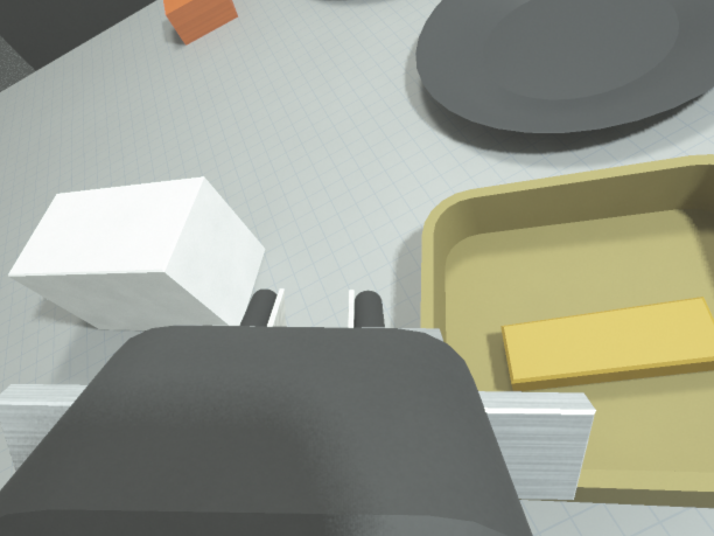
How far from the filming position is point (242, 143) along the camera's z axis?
1.340 ft

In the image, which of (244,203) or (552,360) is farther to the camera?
(244,203)

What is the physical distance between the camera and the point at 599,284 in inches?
9.60

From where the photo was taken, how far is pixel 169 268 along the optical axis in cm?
24.9

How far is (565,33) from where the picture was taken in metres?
0.345

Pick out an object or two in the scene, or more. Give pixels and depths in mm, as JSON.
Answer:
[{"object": "block", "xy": [144, 256], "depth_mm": 255}, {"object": "plate", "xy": [571, 53], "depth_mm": 333}, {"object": "tray", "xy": [592, 269], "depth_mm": 249}]

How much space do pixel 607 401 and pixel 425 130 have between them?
21.0 centimetres

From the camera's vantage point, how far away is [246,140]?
40.8 cm

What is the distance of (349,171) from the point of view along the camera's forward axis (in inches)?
13.72

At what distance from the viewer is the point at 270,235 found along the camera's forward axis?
1.117 feet

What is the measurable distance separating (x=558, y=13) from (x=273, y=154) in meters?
0.233

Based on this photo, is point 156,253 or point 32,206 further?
point 32,206

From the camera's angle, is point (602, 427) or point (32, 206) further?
point (32, 206)

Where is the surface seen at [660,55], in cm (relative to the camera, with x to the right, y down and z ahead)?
(18.7, -13.1, 30.6)

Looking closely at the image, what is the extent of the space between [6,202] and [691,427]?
57.5 centimetres

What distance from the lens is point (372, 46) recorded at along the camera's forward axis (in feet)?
1.379

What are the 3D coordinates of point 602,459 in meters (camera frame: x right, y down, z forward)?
(0.101, 0.078, 0.205)

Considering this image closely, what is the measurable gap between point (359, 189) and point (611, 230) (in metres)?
0.155
